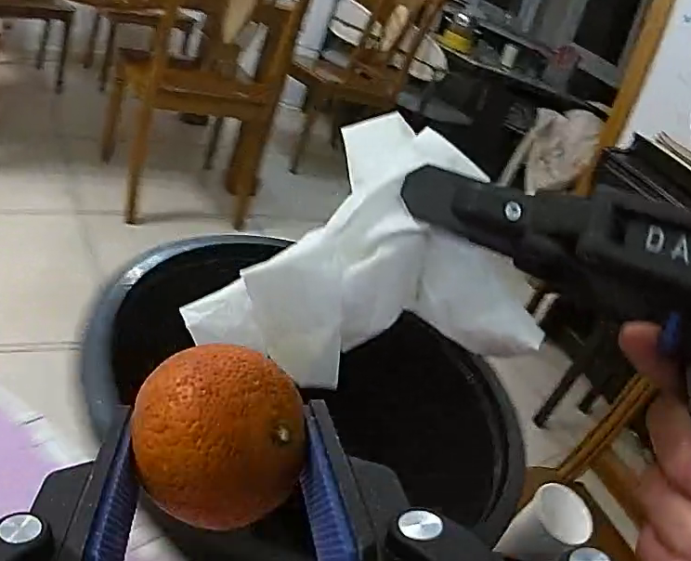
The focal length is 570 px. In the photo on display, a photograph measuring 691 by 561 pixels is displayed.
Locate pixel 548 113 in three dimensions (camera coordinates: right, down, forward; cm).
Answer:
(105.6, -82.2, 270.8)

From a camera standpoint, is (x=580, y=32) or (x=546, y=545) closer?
(x=546, y=545)

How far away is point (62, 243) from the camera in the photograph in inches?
61.13

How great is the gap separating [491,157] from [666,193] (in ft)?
6.48

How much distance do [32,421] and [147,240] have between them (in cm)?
161.1

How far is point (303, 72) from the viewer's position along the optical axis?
8.601 ft

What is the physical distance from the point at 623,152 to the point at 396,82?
4.370ft

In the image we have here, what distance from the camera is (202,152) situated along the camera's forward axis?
245.1cm

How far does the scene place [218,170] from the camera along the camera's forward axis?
234.7cm

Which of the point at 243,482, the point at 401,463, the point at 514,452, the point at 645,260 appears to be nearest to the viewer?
the point at 243,482

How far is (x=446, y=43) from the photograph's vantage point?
303.6 centimetres

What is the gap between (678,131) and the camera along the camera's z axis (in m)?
1.85

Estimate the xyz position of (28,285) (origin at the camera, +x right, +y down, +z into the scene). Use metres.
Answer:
(-0.833, 0.014, 1.356)

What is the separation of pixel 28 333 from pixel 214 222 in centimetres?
88.7

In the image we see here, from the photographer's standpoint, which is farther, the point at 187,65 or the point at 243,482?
the point at 187,65

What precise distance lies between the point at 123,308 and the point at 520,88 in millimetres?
3461

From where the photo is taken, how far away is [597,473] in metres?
0.77

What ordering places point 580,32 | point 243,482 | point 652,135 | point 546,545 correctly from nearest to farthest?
point 243,482 → point 546,545 → point 652,135 → point 580,32

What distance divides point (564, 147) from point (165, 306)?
2.58 meters

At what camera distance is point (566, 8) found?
4.56 metres

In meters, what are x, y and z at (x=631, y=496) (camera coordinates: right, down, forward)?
(0.426, 0.300, 0.715)

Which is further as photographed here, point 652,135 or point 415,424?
point 652,135

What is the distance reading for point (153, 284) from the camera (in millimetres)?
347
